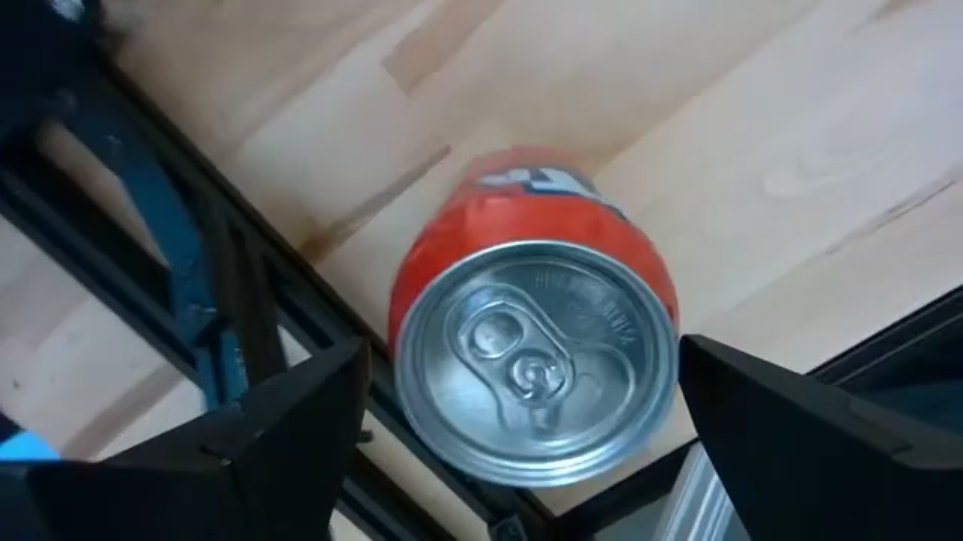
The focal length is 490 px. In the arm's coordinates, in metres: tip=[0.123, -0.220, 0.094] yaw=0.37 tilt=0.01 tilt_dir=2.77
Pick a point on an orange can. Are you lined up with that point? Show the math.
Orange can: at (528, 353)
Going straight down, the gripper lands at: (529, 359)
Gap right in the image ≈ -0.001 m
Gap up in the image ≈ 0.010 m
Image right, in the arm's axes = (cos(yaw), sin(yaw)) = (cos(0.37), sin(0.37)) = (0.932, 0.362)
Image up, in the arm's axes = (-sin(yaw), cos(yaw)) = (-0.362, 0.932)
Move = gap right × image right + gap up × image up = -0.001 × (0.932, 0.362) + 0.010 × (-0.362, 0.932) = (-0.005, 0.009) m
Goal = tip + move = (0.123, -0.220) + (-0.005, 0.009) = (0.118, -0.211) m
Distance to move = √((-0.005)² + 0.009²) = 0.010 m
Lined up (within 0.02 m)? 0.010 < 0.02, so yes
